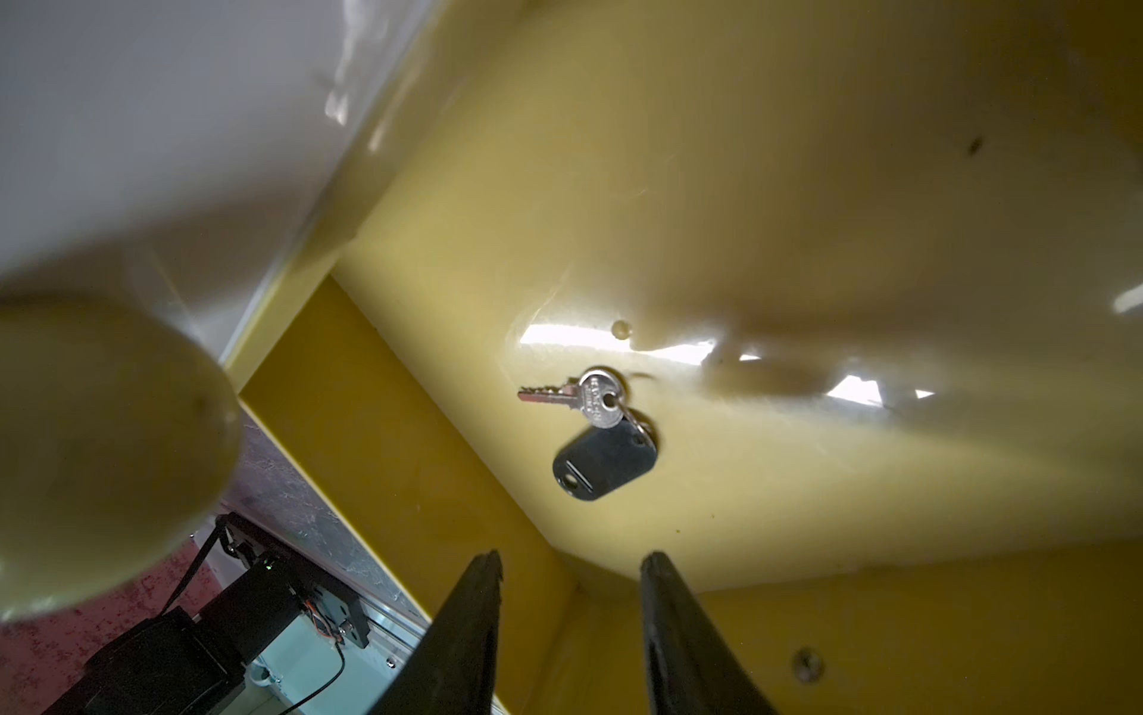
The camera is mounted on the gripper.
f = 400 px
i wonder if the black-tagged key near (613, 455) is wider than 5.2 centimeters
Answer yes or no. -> no
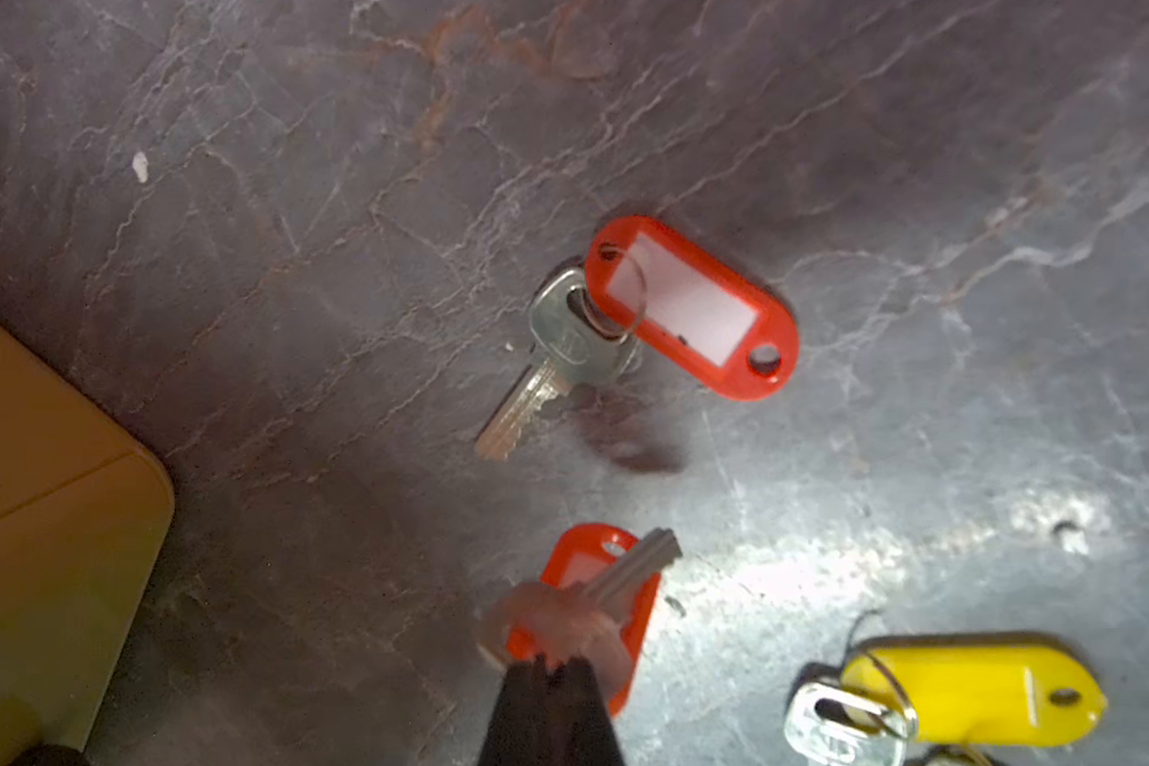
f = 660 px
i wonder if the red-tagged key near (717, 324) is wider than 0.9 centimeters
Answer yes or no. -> yes
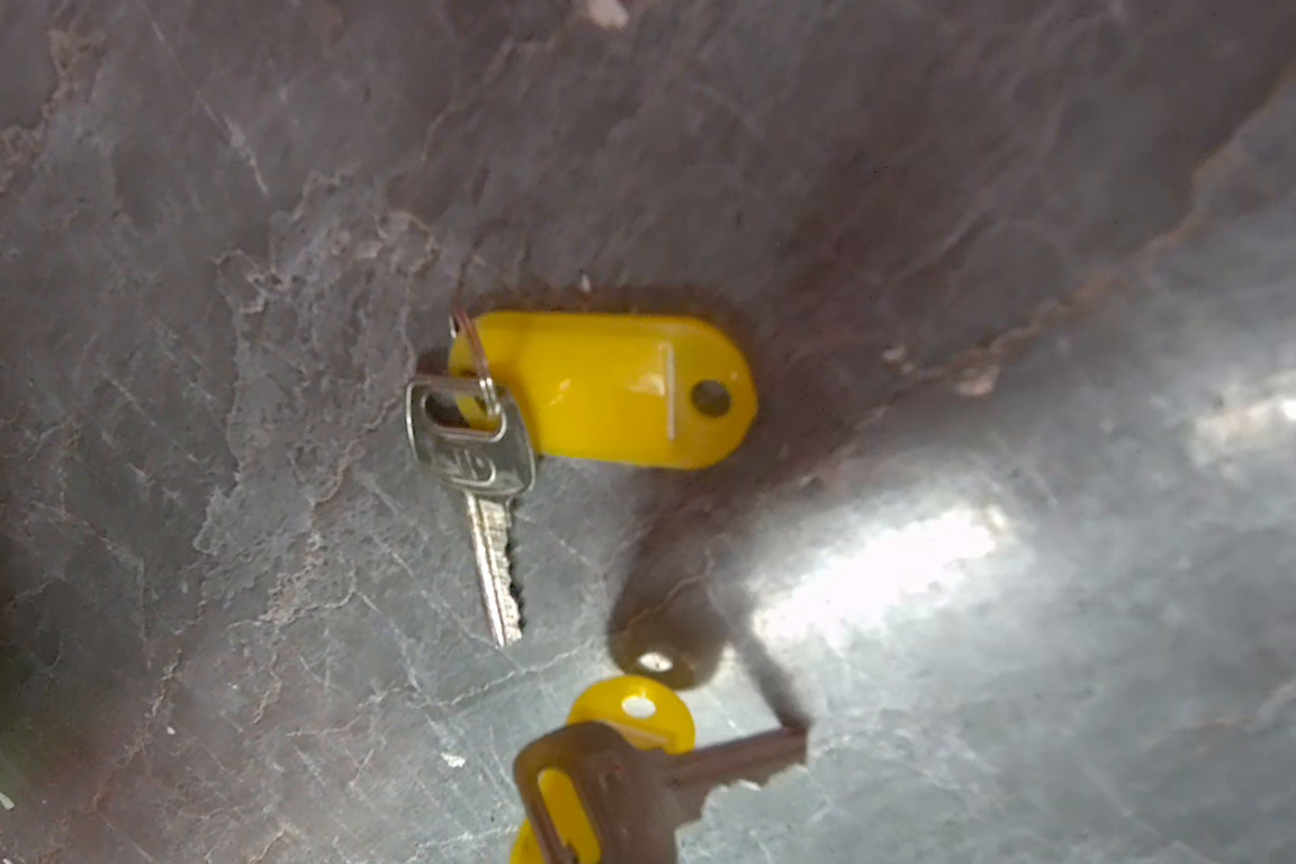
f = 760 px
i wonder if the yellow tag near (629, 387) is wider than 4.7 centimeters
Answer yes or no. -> no
